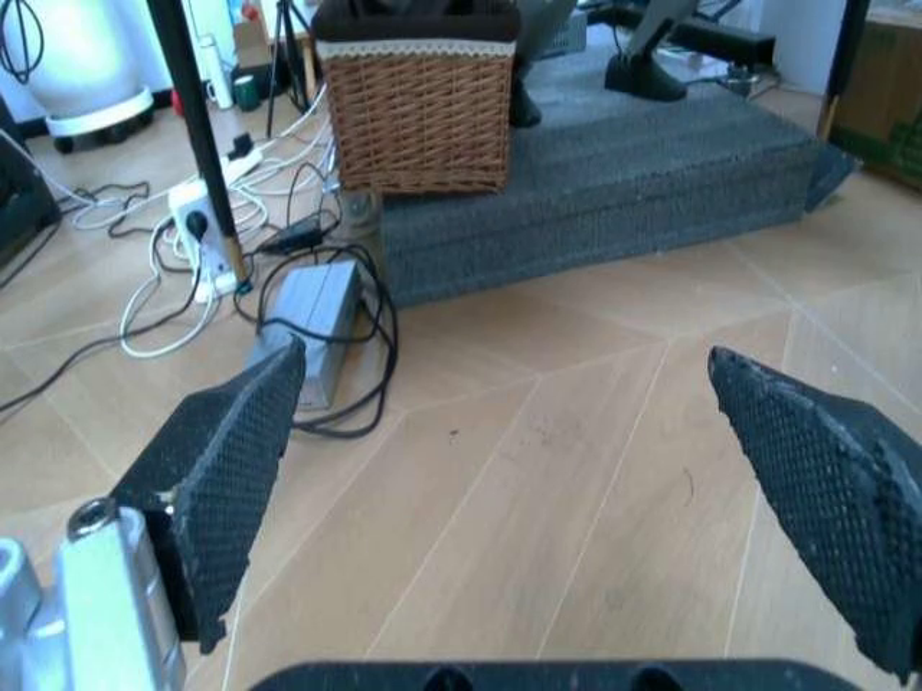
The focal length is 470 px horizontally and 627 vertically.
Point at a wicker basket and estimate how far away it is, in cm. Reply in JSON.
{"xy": [418, 104], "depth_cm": 75.0}
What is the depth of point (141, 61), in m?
2.110
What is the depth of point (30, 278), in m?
1.137
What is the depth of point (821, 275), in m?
0.750
